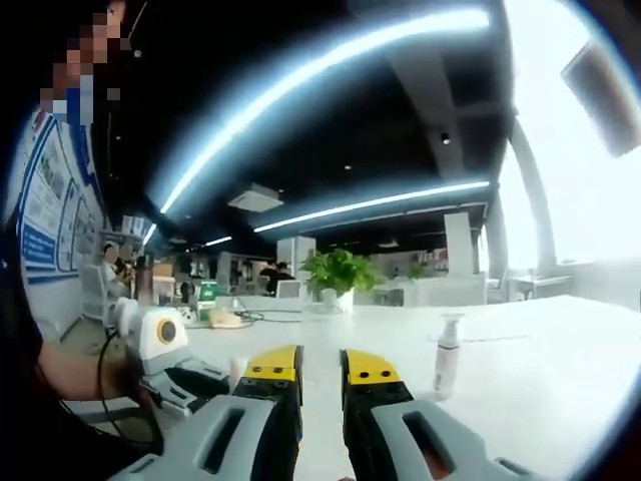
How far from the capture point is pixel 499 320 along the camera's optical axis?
0.54 metres

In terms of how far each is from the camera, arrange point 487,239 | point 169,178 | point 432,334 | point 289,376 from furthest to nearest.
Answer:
point 487,239 → point 169,178 → point 432,334 → point 289,376

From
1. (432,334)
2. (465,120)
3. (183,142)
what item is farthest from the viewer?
(183,142)

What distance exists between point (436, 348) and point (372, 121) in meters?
2.67

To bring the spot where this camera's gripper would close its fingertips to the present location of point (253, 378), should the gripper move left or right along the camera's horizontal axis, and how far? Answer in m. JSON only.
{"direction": "left", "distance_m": 0.041}

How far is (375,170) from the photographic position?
3340 mm

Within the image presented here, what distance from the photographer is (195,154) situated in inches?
101.27

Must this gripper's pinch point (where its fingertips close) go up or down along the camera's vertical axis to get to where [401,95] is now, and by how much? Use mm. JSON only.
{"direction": "up", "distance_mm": 1807}

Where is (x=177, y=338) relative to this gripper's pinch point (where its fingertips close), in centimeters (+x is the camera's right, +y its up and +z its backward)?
(-17.6, -4.2, -4.3)

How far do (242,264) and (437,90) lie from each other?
559.8 cm

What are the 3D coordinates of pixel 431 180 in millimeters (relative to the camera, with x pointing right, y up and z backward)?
(1856, 1238, -3466)

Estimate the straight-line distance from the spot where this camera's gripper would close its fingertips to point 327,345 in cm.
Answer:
44.5

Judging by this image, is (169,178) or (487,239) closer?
(169,178)

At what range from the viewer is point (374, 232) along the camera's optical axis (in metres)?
5.68

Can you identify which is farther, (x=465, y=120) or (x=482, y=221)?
(x=482, y=221)

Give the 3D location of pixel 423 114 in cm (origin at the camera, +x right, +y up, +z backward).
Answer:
(111.9, 160.9, -201.7)

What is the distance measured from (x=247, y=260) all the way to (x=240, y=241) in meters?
0.60

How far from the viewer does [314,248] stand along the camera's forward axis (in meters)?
6.11

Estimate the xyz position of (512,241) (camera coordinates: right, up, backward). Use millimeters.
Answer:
(3272, 129, -2783)

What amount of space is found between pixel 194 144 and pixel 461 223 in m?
5.89

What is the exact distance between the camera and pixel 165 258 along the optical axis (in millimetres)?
4628

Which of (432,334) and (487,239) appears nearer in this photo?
(432,334)

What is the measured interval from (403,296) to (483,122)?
295.3 cm

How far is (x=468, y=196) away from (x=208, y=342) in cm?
506.9

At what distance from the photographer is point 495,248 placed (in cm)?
384.7

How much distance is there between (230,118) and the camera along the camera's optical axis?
2.08 m

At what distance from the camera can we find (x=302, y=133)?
2562mm
